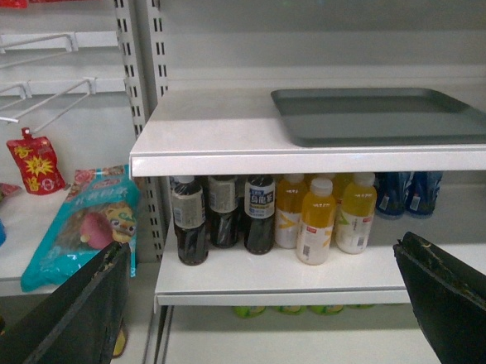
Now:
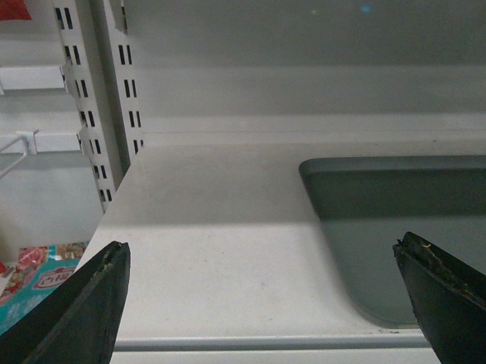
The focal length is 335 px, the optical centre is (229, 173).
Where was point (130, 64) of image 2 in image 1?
[161, 31]
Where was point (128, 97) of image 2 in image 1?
[158, 54]
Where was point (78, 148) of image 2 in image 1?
[124, 89]
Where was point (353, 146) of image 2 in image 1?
[313, 89]
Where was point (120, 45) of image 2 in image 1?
[154, 18]
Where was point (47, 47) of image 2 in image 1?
[107, 19]
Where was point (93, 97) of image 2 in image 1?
[134, 55]
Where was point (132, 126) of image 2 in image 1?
[160, 76]
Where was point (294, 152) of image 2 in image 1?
[271, 92]
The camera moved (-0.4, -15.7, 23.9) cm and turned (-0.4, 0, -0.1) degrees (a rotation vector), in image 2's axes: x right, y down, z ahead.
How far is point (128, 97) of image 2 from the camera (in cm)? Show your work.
Match in image 1: (158, 54)
Lens distortion: small
With the camera's turn undone = (158, 54) rotated by (0.4, 0, 0.1) degrees = (158, 51)
Parallax in y = 51 - 97 = -46 px
Pixels from centre = 51 - 173 = -122 px
Depth = (focal length * move down - pixels from centre * move ahead) / parallax = (335 * (-15.7) - (-122) * 23.9) / (-46) = (-5259.5 - (-2915.8)) / (-46) = -2343.7 / (-46) = 50.9 cm
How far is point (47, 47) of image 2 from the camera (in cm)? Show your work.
Match in image 1: (107, 19)
Lens distortion: small
With the camera's turn undone = (107, 19) rotated by (0.4, 0, 0.1) degrees = (107, 16)
Parallax in x = 107 - 47 = 60 px
Pixels from centre = 107 - 229 = -122 px
Depth = (focal length * move right - pixels from centre * move ahead) / parallax = (335 * (-0.4) - (-122) * 23.9) / 60 = (-134 - (-2915.8)) / 60 = 2781.8 / 60 = 46.4 cm
